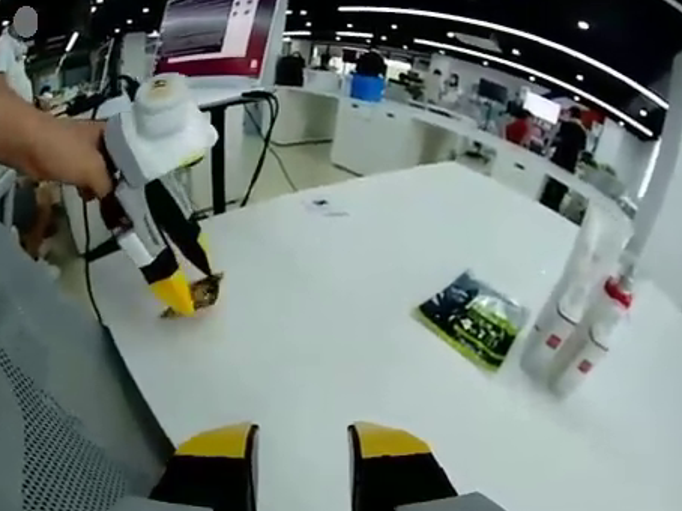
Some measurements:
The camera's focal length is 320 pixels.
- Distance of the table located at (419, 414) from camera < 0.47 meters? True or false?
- True.
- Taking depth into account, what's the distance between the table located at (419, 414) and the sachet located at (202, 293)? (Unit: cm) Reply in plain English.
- The distance of the table located at (419, 414) from the sachet located at (202, 293) is about 23 centimeters.
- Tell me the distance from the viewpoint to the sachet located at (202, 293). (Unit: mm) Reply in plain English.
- In camera coordinates, the sachet located at (202, 293) has a depth of 279 millimeters.
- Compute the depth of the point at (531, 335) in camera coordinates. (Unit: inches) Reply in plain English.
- The distance between the lens and the point at (531, 335) is 12 inches.
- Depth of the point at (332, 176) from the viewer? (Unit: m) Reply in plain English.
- The point at (332, 176) sits 2.83 meters from the camera.
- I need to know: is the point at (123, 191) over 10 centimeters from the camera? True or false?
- True.
